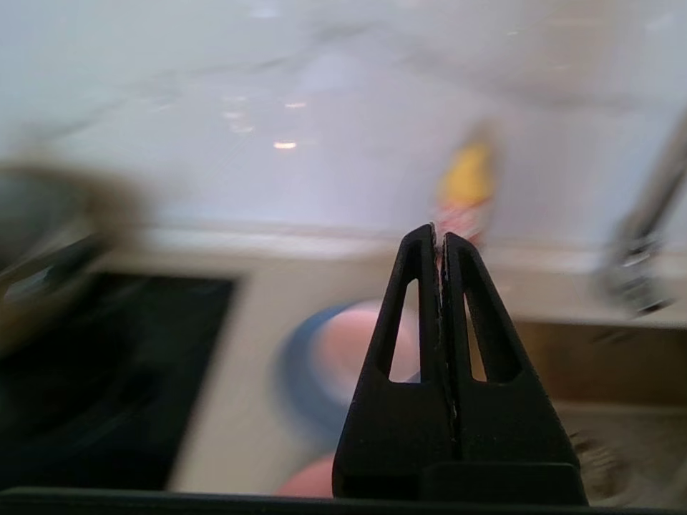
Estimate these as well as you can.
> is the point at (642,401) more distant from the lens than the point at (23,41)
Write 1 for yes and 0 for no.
1
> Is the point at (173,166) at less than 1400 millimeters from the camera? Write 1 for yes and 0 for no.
1
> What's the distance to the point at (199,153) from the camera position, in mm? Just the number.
645
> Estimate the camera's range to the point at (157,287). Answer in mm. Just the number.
663
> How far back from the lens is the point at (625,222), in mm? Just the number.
644
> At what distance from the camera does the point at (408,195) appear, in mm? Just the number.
656
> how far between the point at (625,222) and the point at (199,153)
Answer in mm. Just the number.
608
